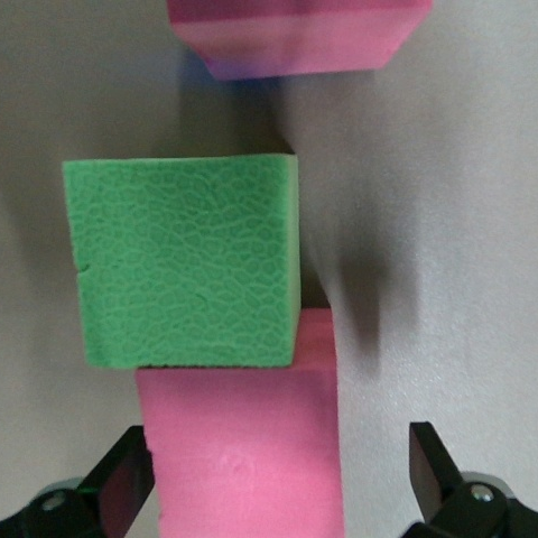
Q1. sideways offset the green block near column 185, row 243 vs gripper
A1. I'd say 24 millimetres to the left.

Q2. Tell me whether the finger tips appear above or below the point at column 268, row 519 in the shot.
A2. The finger tips appear above the point at column 268, row 519 in the shot.

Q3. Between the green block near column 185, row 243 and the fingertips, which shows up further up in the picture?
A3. In the picture, the green block near column 185, row 243 appears further up.

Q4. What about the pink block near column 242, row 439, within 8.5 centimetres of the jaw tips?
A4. Yes.

